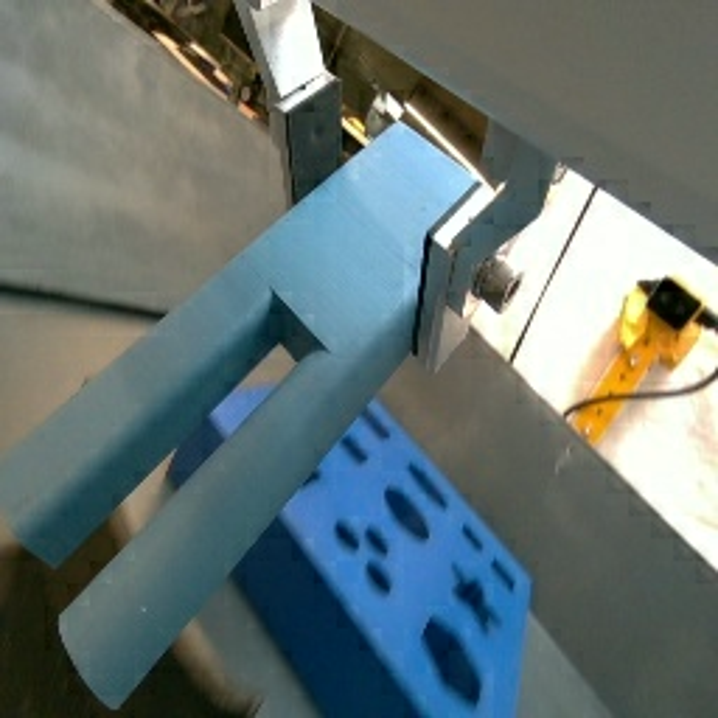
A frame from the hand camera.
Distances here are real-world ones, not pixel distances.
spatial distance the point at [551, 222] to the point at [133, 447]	581 mm.
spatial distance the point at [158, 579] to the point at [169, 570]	4 mm.
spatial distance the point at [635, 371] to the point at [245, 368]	498 mm.
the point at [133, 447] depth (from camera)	156 mm.
